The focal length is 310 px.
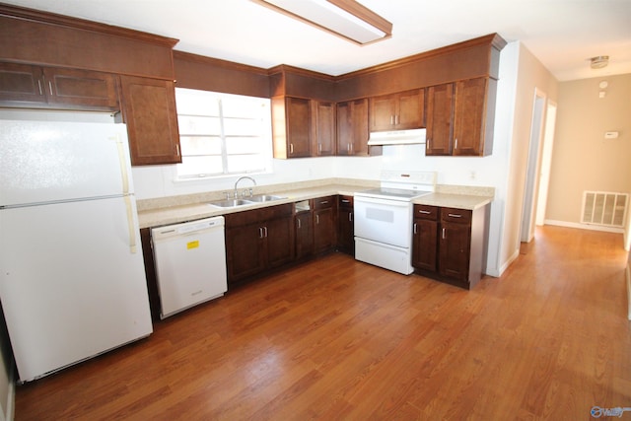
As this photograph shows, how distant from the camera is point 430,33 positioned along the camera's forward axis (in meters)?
2.86

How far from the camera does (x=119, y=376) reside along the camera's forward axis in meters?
2.16

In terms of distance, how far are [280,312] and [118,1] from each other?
2.75m

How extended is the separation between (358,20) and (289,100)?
1.82m

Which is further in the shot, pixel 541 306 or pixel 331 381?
pixel 541 306

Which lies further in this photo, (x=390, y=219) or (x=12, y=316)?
(x=390, y=219)

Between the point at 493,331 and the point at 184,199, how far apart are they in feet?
10.8

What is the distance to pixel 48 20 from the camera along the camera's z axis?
7.48ft

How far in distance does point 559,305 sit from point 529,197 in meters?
2.19

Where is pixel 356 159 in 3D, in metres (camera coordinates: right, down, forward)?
(0.64, -0.80, 4.85)

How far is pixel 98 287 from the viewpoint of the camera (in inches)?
87.4

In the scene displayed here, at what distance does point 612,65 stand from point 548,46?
1829mm

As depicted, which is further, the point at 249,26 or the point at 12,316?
the point at 249,26

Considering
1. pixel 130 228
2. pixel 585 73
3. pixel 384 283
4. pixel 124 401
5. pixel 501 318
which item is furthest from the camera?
pixel 585 73

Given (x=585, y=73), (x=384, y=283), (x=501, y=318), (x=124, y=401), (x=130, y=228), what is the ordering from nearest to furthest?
(x=124, y=401) < (x=130, y=228) < (x=501, y=318) < (x=384, y=283) < (x=585, y=73)

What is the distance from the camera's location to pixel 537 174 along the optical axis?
15.2 feet

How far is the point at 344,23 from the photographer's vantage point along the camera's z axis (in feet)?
7.68

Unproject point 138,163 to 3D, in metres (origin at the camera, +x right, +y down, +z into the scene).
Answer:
(-1.61, -0.43, 2.83)

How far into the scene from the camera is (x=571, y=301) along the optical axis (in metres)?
3.03

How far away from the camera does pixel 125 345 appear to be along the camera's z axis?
8.14 feet

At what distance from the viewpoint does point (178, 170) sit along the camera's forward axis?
3537 mm

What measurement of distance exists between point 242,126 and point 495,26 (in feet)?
9.65

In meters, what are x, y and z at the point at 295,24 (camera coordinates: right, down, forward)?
(-0.17, -1.56, 2.60)
